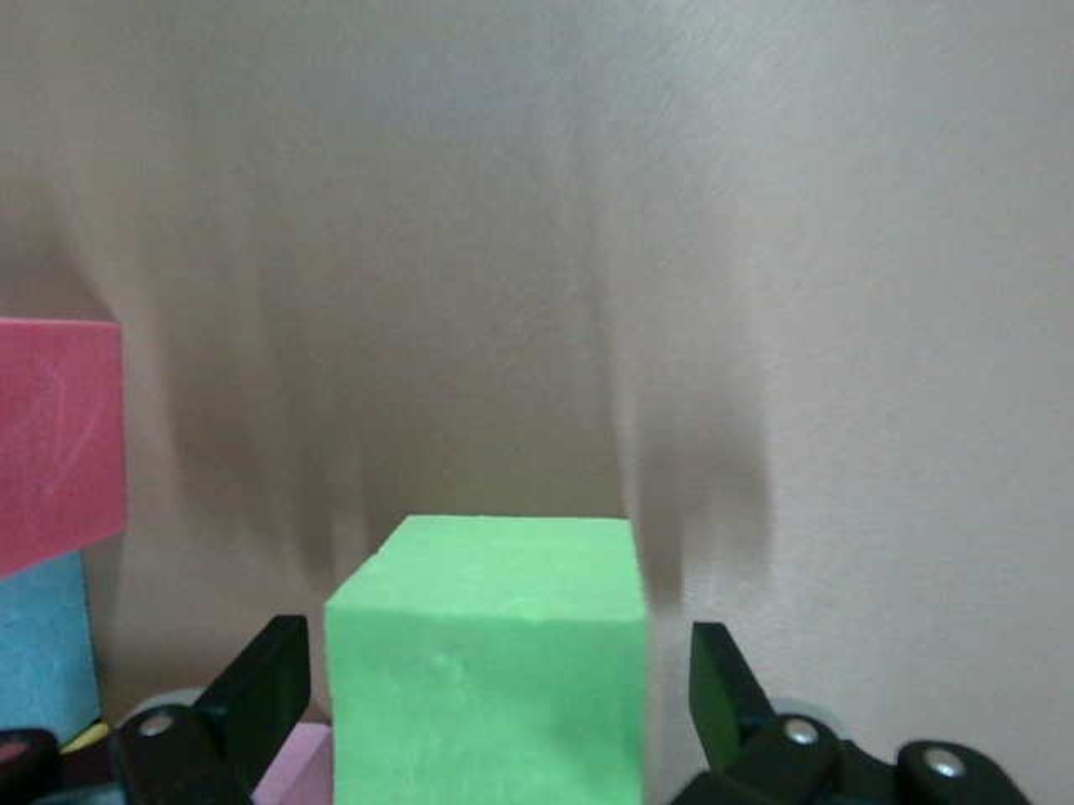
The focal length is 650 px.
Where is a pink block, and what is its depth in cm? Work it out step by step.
Pixel: (61, 394)
Edges: (62, 321), (62, 552)
Size in pixels = 552 - 321 = 231 px
Physical size ≈ 5.8 cm
Distance = focal length × physical size / size in pixels = 650 × 5.8 / 231 = 16.3 cm
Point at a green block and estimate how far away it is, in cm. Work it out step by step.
Pixel: (487, 638)
Edges: (328, 660), (643, 660)
Size in pixels = 643 - 328 = 315 px
Physical size ≈ 5.6 cm
Distance = focal length × physical size / size in pixels = 650 × 5.6 / 315 = 11.6 cm
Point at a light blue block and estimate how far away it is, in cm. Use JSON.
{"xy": [46, 653], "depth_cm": 17.5}
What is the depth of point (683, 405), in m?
0.17
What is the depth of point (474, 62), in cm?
16.1
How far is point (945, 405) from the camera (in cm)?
15.9
